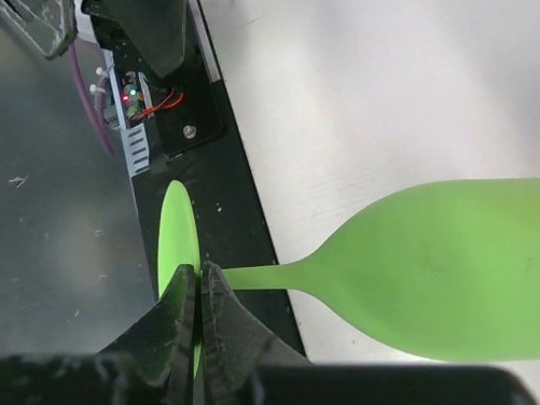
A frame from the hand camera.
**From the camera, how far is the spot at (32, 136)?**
547 millimeters.

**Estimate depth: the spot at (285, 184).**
452 millimeters.

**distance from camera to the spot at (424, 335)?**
141 millimeters.

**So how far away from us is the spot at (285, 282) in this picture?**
151 millimeters.

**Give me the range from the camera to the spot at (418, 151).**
431 millimeters.

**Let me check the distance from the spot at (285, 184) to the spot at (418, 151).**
120 millimeters.

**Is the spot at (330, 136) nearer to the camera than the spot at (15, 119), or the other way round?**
The spot at (330, 136).

